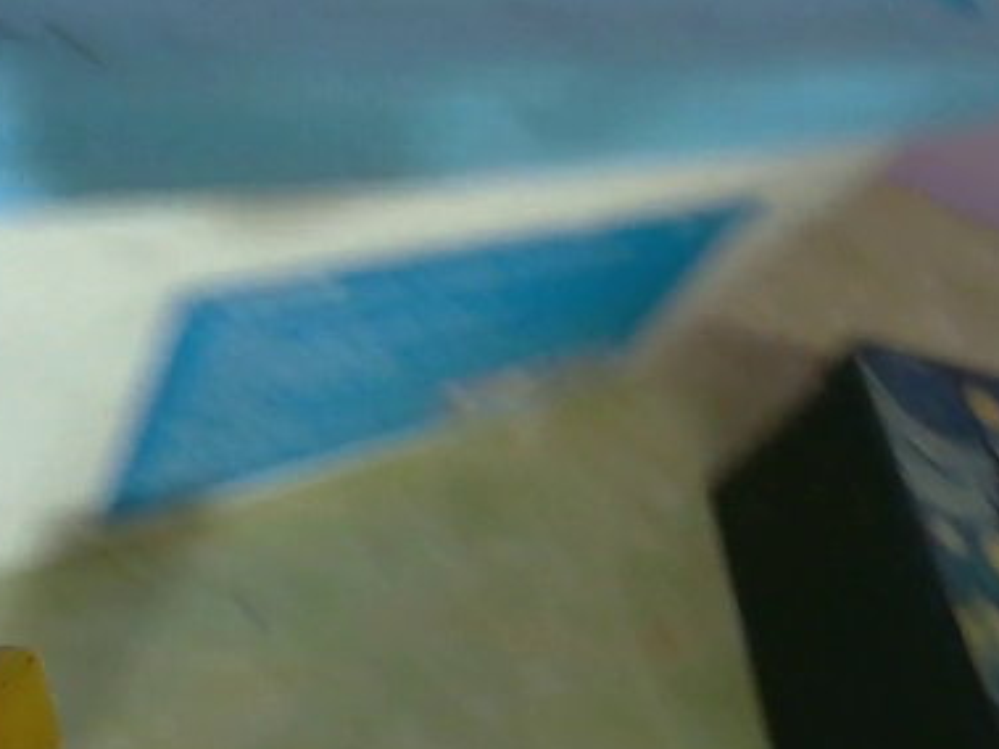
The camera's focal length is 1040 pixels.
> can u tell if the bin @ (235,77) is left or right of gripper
Left.
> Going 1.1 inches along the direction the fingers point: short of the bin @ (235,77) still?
Yes.
